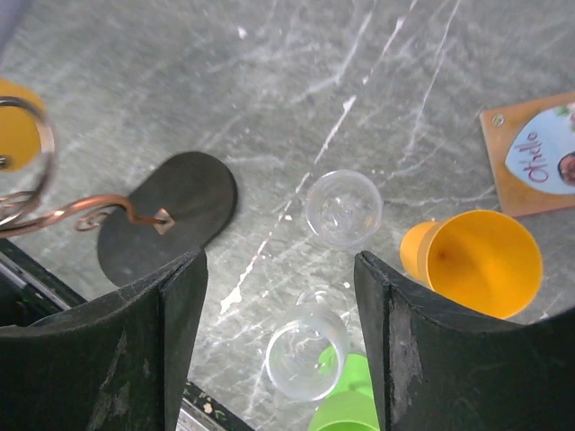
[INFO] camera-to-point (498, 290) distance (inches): 11
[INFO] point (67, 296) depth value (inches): 20
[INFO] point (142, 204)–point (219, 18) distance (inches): 11
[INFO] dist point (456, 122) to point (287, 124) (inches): 8
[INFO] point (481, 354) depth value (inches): 2
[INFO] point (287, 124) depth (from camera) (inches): 18
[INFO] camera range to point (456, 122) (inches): 17
